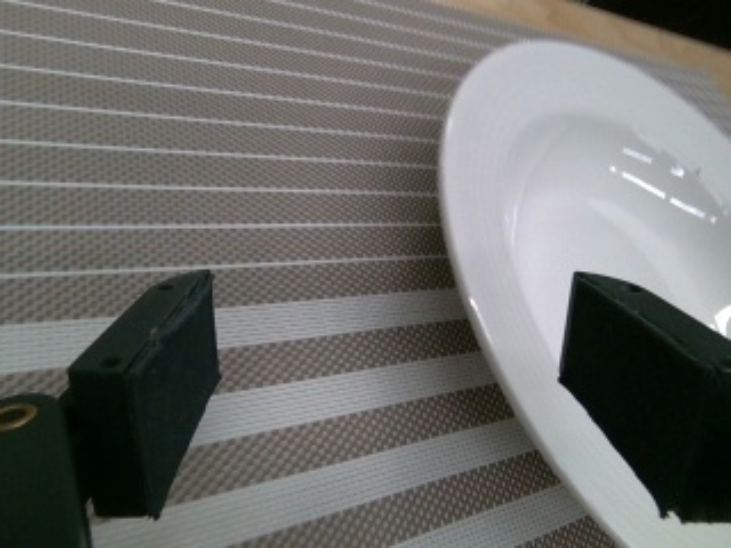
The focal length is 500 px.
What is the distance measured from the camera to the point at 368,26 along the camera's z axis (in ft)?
0.707

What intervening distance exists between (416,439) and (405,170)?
0.319ft

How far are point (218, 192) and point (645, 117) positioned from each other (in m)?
0.191

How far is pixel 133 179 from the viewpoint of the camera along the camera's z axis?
136 mm

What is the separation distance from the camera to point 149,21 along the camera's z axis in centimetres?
16.2

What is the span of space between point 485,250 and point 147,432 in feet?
0.328

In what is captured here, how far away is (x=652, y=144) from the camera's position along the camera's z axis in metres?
0.224

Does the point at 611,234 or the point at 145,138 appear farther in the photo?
the point at 611,234

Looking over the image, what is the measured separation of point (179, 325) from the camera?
3.02 inches

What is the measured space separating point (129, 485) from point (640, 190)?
23.5 cm

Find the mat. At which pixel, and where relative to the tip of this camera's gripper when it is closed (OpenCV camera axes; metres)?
[147,172], offset (-0.068, -0.037, 0.025)

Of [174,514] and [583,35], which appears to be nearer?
[174,514]

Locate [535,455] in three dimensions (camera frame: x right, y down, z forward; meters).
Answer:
(0.054, 0.058, 0.159)

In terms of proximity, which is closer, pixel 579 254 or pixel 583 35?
pixel 579 254

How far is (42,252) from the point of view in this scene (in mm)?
117

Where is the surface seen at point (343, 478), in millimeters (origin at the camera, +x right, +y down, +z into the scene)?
(-6, 53, 128)

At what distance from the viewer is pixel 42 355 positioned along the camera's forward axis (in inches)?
4.28

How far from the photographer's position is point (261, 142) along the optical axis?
16.2 cm
